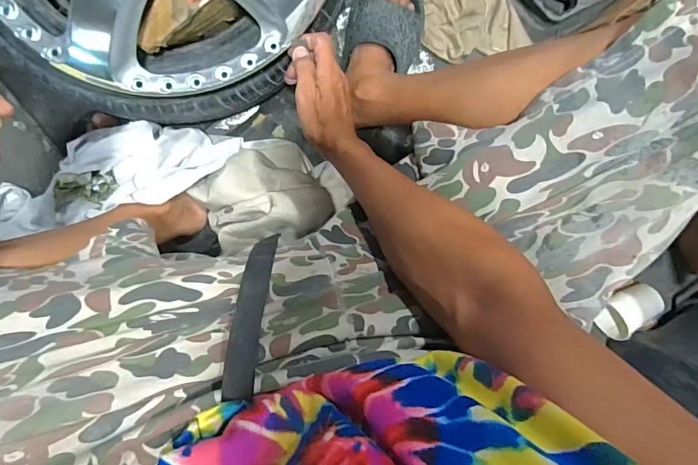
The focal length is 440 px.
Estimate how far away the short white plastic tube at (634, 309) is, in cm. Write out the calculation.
Edges: (598, 329), (660, 294)
Physical span ≈ 11.9 cm
Apparent span = √((660 - 598)² + (329 - 294)²) = 71 px
Depth = focal length · physical span / apparent span = 440 · 11.9 / 71 = 73.7 cm
